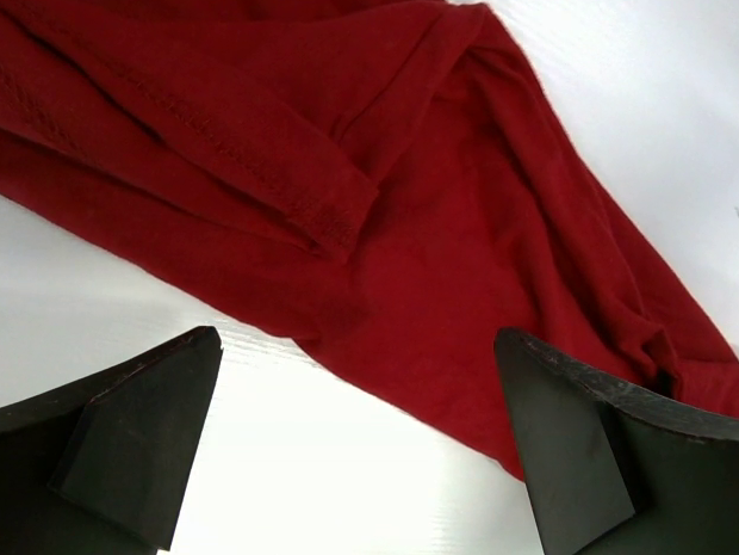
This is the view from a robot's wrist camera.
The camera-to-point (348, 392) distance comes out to 222 mm.
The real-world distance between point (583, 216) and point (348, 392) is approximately 135 mm.
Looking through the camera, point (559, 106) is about 220 mm away.
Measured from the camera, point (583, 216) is 208 mm away.
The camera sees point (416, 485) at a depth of 253 mm.
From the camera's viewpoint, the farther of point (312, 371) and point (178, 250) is point (312, 371).
